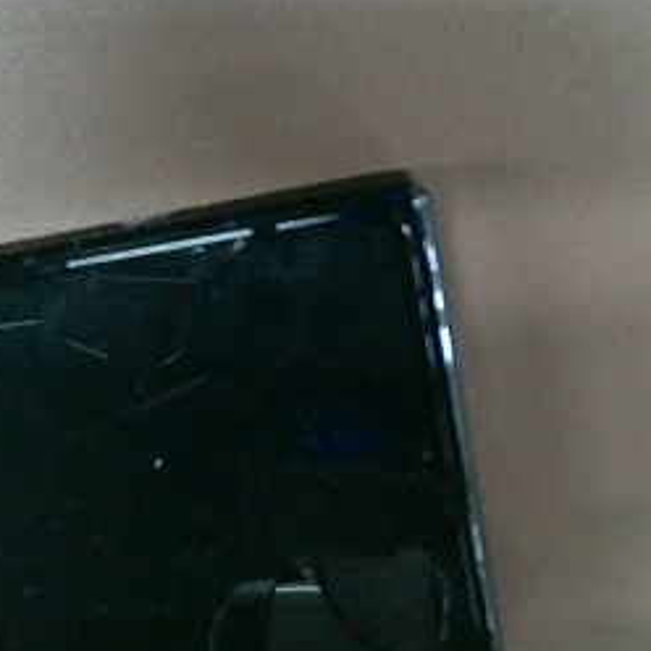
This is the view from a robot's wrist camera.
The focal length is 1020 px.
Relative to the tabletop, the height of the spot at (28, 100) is 0 millimeters.
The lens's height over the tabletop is 126 millimeters.
